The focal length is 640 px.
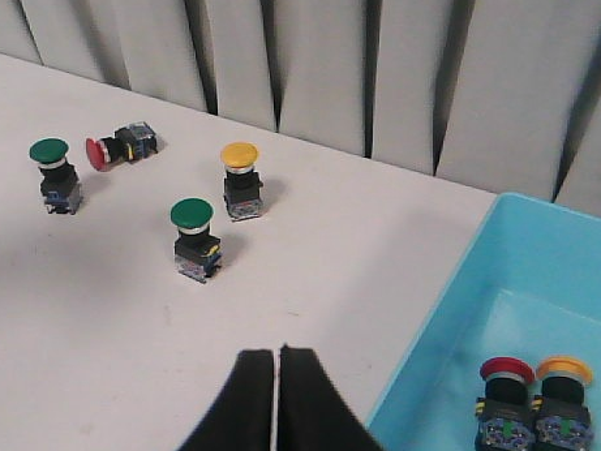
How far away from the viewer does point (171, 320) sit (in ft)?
1.916

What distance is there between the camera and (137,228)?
67.6 cm

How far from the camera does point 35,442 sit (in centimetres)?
49.2

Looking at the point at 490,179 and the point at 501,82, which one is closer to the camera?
the point at 501,82

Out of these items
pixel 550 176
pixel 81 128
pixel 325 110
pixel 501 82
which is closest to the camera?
pixel 501 82

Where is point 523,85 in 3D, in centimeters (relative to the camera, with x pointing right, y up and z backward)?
(20.5, 12.9, -61.0)

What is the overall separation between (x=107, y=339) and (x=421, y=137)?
394 mm

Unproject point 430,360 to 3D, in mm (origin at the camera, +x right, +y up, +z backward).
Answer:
(97, -100, -480)

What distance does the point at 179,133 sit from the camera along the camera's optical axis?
808mm

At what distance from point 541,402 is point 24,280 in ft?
1.553

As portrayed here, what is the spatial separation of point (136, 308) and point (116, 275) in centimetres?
5.0

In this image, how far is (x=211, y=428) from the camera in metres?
0.083

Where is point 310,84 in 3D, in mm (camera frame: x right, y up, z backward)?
(12, 160, -734)

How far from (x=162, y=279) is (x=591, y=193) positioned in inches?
17.10

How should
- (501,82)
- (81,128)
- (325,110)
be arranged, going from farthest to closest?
(81,128) → (325,110) → (501,82)

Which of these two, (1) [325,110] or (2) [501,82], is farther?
(1) [325,110]

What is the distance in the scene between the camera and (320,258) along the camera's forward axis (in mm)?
645

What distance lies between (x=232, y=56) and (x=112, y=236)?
25.8 cm

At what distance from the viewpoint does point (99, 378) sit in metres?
0.536

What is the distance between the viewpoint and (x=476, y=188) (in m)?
0.724

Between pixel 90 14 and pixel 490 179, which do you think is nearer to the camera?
pixel 490 179

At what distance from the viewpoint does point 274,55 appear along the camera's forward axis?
2.493 ft

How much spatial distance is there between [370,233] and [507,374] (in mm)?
231
